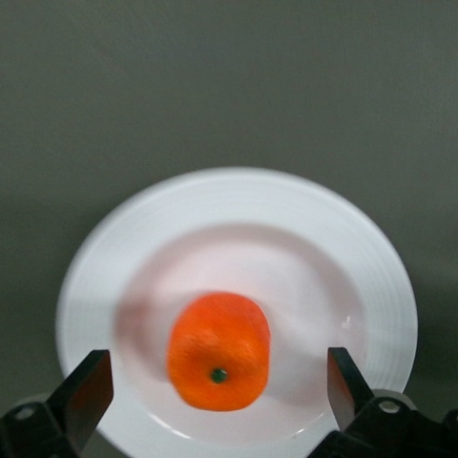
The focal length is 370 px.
The small round bright-orange fruit — how wide is it in reality?
5.7 centimetres
What is the direct line distance between the shallow pale round plate at column 369, row 277 and the small round bright-orange fruit at column 218, row 351?
10.7 centimetres
What is the distance between the camera and the small round bright-orange fruit?
20.0 centimetres
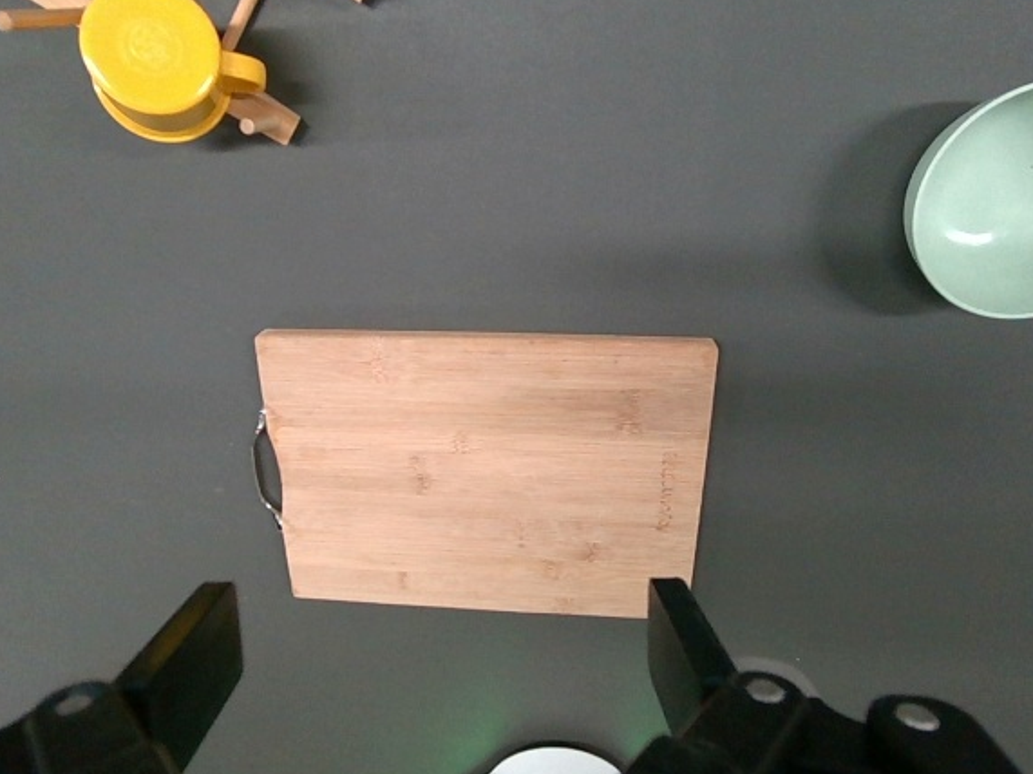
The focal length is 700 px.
The wooden cutting board — how wide is it in reality?
32.8 centimetres
What is the distance between the camera and the wooden cutting board?
53.3 centimetres
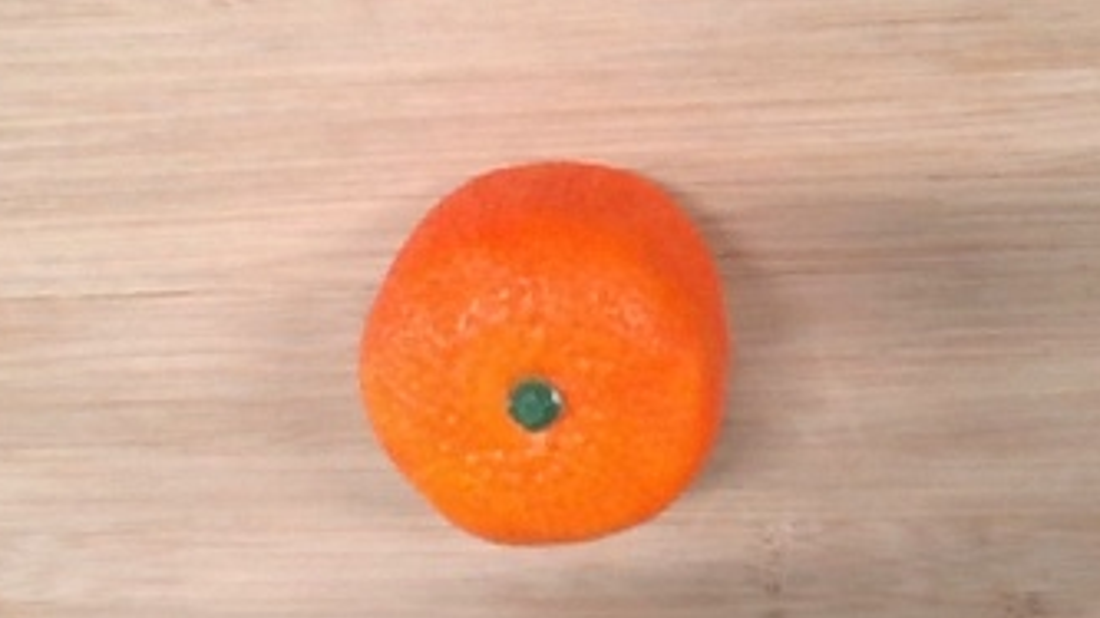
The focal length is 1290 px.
The orange — how wide is it in reality?
6.4 centimetres
What is the distance between the camera and the orange?
21.0 centimetres
